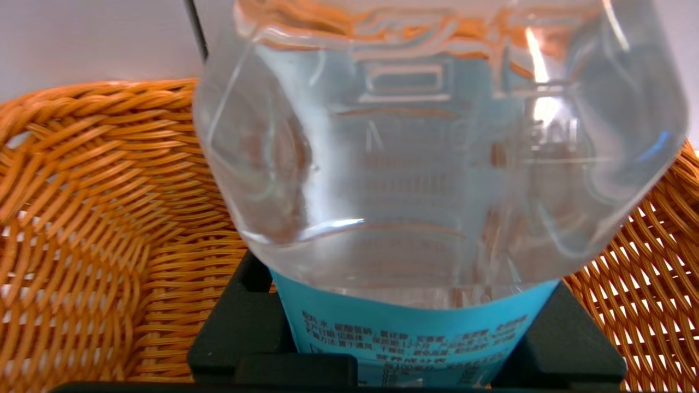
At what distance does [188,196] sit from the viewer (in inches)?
7.33

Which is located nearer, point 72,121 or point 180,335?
point 72,121

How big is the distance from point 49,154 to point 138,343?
3.63 inches

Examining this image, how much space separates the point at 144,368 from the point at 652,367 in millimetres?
231

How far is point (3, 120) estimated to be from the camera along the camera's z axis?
0.427ft

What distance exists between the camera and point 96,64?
0.143m

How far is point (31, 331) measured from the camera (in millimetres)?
125

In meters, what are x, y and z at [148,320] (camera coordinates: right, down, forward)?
(-0.100, 0.060, 0.173)

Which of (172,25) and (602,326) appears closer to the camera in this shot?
(172,25)

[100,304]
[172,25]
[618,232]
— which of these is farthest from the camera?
[618,232]

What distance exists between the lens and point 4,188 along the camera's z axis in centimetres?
12.6

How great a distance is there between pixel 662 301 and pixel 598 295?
0.027 m

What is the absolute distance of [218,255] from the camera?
0.647ft

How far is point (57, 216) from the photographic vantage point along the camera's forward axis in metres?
0.144

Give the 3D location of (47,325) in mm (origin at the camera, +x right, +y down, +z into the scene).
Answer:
(-114, 47, 131)

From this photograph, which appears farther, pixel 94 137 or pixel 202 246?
pixel 202 246

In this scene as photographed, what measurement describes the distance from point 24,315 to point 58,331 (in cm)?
1.4

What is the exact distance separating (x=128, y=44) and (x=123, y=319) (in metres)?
0.122

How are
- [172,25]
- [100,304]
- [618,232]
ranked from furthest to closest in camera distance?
1. [618,232]
2. [100,304]
3. [172,25]

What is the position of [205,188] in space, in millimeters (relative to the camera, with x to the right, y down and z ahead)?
(-77, -5, 185)

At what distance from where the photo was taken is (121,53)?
0.140 meters

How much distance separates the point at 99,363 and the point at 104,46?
5.12 inches

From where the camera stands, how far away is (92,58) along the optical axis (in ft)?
0.459
